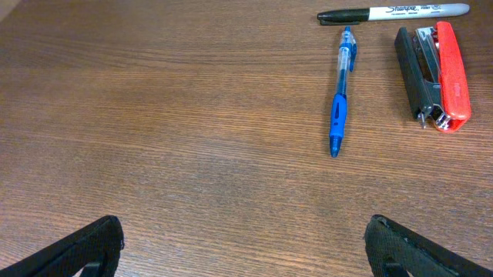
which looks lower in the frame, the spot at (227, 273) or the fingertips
the spot at (227, 273)
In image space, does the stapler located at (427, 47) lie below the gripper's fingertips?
no
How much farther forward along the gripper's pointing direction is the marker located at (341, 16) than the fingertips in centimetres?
~21.7 cm
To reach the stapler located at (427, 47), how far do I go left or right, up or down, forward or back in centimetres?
right 15.1 cm, up 5.0 cm, forward 15.1 cm
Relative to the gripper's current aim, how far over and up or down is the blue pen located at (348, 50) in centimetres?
right 9.5 cm, up 4.4 cm
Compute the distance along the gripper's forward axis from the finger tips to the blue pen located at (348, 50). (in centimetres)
~17.6 cm
